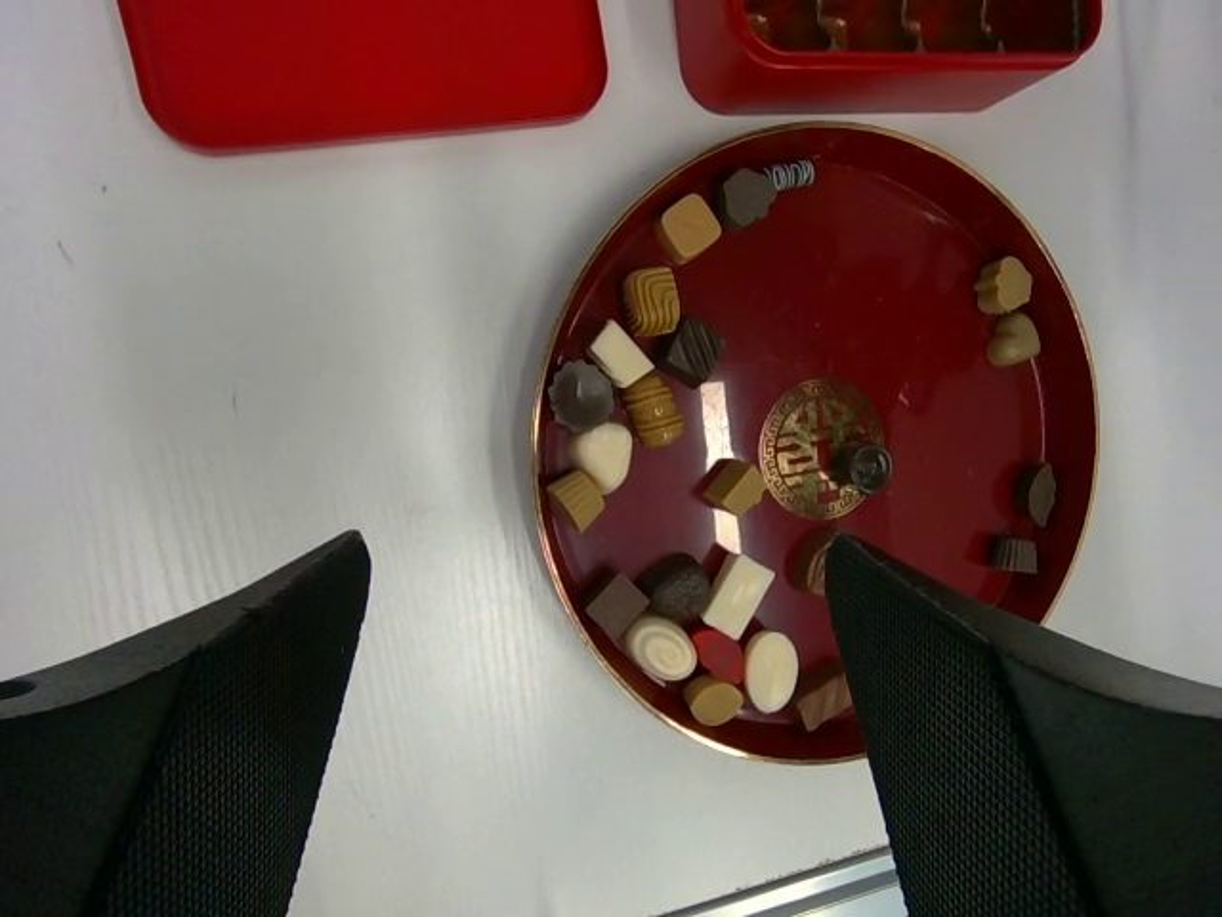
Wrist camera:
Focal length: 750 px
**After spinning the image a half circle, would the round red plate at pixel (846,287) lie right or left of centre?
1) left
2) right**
1

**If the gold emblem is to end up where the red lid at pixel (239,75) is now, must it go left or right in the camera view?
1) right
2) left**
2

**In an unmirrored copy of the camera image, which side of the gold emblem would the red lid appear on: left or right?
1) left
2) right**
1

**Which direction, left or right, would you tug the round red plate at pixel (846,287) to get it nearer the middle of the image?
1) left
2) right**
1

